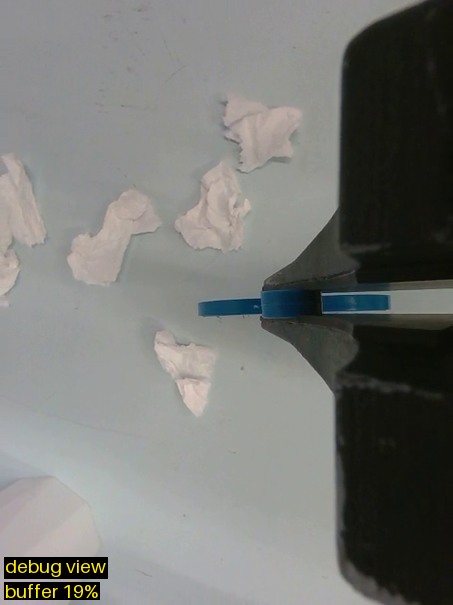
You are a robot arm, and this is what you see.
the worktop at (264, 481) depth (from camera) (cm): 42.1
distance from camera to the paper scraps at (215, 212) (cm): 38.0
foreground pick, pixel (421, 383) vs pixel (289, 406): pixel (421, 383)
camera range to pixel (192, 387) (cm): 42.4
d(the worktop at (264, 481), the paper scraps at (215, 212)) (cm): 30.5
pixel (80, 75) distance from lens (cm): 39.8
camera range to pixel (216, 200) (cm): 37.8
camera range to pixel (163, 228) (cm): 40.2
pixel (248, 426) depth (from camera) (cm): 41.5
